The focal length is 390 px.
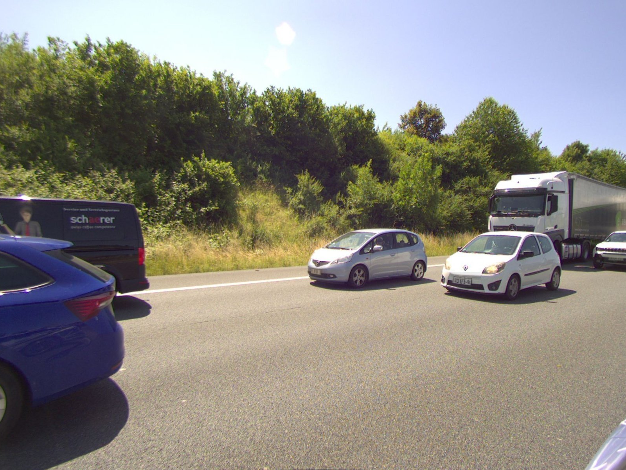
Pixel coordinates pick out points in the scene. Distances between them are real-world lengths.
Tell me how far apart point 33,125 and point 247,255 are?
12253mm

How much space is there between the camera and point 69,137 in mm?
19682

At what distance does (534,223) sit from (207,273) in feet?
42.6

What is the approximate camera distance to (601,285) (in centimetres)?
1044

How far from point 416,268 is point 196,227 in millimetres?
10899

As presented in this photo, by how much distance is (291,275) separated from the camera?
40.1ft

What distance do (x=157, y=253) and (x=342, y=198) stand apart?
13.0m

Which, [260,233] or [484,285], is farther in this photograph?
[260,233]

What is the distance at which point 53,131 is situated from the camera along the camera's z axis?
18.2 metres

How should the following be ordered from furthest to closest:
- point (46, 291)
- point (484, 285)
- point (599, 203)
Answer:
point (599, 203) > point (484, 285) > point (46, 291)

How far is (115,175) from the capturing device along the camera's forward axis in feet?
61.6

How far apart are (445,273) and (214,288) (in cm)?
557

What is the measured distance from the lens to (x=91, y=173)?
1741 cm

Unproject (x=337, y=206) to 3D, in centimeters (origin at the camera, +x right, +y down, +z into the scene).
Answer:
(151, -165, 2341)

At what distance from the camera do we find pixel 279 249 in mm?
16307

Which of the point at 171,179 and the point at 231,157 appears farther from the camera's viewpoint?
the point at 231,157

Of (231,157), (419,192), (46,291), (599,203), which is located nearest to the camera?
(46,291)

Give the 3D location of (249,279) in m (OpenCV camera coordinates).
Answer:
(-1.82, 1.22, 11.12)

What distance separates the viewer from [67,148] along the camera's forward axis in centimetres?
1788

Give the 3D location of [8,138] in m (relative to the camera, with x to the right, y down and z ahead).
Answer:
(-13.24, -4.03, 17.13)

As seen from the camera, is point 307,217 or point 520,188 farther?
point 307,217

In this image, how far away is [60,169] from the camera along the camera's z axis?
57.1 feet

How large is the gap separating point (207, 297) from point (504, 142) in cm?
4145
